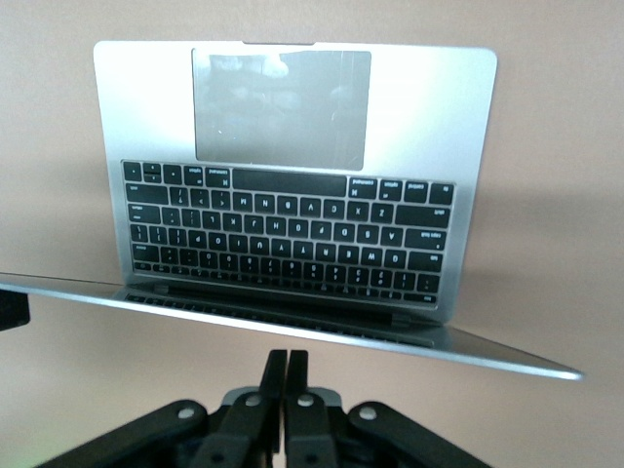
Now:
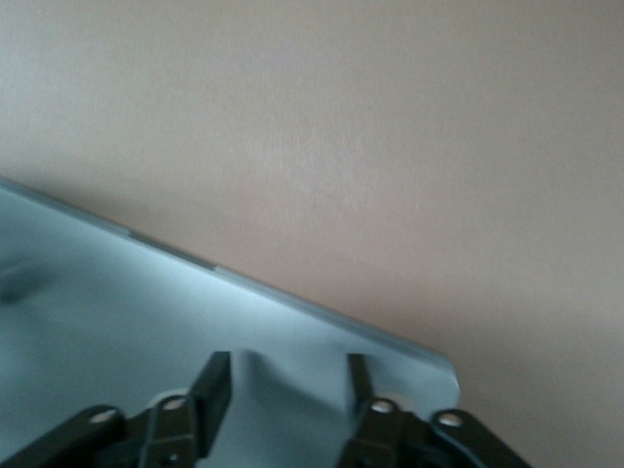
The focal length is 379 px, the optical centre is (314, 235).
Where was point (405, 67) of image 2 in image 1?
out of view
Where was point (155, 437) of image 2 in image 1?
on the gripper
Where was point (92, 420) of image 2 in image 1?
on the gripper
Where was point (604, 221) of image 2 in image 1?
out of view
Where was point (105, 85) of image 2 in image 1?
out of view
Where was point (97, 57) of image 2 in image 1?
out of view
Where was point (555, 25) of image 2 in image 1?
out of view
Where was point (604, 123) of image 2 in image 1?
out of view
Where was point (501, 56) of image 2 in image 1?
out of view
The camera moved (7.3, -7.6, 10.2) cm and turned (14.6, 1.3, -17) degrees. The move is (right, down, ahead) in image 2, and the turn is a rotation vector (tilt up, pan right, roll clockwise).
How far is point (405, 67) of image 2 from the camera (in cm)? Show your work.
In image 1: out of view, so can't triangulate
Estimated depth ≈ 18.5 cm
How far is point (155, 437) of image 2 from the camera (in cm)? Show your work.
In image 1: it moves with the camera, so can't triangulate
Estimated depth ≈ 9.7 cm
